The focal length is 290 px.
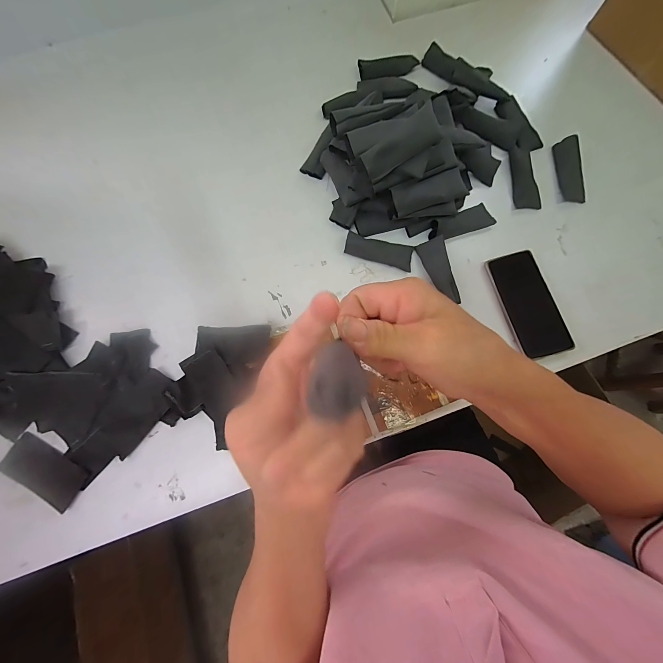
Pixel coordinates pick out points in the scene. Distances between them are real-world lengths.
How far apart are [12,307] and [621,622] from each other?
69.5cm

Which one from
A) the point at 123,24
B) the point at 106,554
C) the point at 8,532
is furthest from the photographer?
the point at 106,554

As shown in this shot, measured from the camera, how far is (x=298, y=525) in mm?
181

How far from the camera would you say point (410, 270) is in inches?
18.05

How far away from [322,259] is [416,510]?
1.167ft

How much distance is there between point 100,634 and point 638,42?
157.5 centimetres

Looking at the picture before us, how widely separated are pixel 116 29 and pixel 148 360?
72.3 cm

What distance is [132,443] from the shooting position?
0.406 meters

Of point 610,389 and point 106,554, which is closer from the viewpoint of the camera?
point 106,554

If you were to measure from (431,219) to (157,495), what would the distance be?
55.0 cm

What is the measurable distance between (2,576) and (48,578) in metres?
0.381

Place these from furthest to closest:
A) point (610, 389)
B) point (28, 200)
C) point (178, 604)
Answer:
point (610, 389), point (178, 604), point (28, 200)

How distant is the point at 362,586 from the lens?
0.229 m

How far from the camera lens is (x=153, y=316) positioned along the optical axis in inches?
17.65

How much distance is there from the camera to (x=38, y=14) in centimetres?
56.6

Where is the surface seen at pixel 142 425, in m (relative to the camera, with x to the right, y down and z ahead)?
(-0.265, 0.131, 0.413)

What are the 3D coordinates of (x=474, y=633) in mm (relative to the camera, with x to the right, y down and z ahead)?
(90, 189, 185)

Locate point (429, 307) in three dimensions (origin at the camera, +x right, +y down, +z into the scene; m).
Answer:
(0.056, -0.014, 0.168)

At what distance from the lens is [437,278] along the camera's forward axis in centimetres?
44.4

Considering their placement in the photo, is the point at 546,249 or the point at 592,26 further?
the point at 592,26

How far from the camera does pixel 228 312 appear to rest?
1.460 ft

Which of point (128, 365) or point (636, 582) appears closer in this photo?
point (636, 582)

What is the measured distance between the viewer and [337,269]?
1.517 feet
